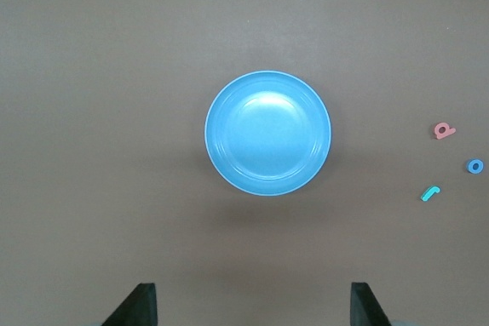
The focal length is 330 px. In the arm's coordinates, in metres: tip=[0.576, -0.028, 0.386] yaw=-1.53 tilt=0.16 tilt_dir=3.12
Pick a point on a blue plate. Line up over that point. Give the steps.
Blue plate: pixel (267, 133)
Going straight down, the gripper lands at: (271, 146)
Gap right in the picture ≈ -0.006 m
Gap up in the picture ≈ 0.021 m
Picture right, in the arm's axes = (cos(yaw), sin(yaw)) = (cos(-1.53), sin(-1.53)) = (0.041, -0.999)
Picture up, in the arm's axes = (-sin(yaw), cos(yaw)) = (0.999, 0.041)
Move = gap right × picture right + gap up × picture up = -0.006 × (0.041, -0.999) + 0.021 × (0.999, 0.041) = (0.021, 0.007) m
New position = tip + move = (0.576, -0.028) + (0.021, 0.007) = (0.597, -0.021) m
Distance to move = √(0.021² + 0.007²) = 0.022 m
Lined up already (within 0.02 m)? 0.022 ≥ 0.02, so no
